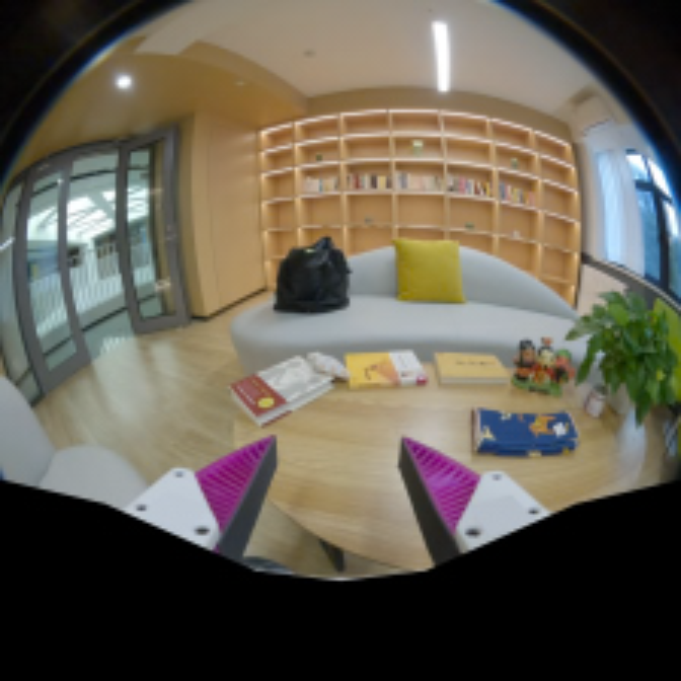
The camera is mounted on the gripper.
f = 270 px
Prompt: Which one's further back, the yellow cushion near column 430, row 272 or the blue book near column 524, row 433?
Response: yellow cushion

Prompt: i need the depth for the grey sofa near column 396, row 314
Give it in meters. A rough figure will do. Digits only.
Response: 1.3

Prompt: Can the hand, opened 0.18 m, get around the black bag near column 311, row 278?
Response: nope

Prompt: Which sits further from the lens, the round pale wooden worktop near column 351, row 451 or the black bag near column 311, row 278?
Response: black bag

